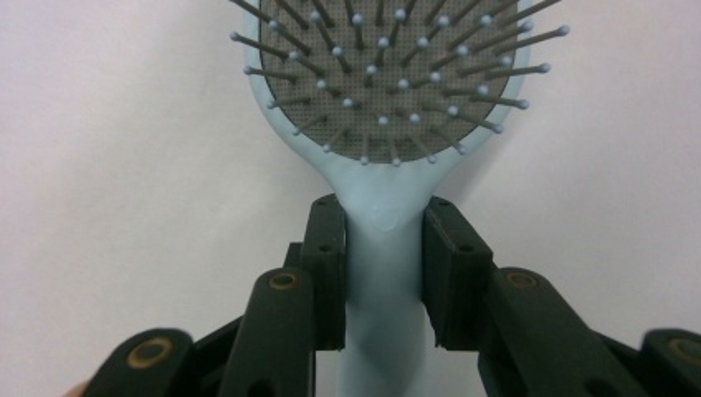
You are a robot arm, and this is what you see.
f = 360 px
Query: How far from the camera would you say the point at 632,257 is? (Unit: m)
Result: 0.126 metres.
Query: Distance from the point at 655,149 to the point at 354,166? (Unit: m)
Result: 0.113 metres.
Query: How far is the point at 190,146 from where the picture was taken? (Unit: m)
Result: 0.136 metres.
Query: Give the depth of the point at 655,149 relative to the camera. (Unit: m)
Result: 0.125 metres.
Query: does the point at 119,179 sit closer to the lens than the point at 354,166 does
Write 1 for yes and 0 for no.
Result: 0
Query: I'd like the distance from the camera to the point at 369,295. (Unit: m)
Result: 0.089 metres.
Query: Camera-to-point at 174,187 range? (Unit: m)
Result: 0.136 metres.
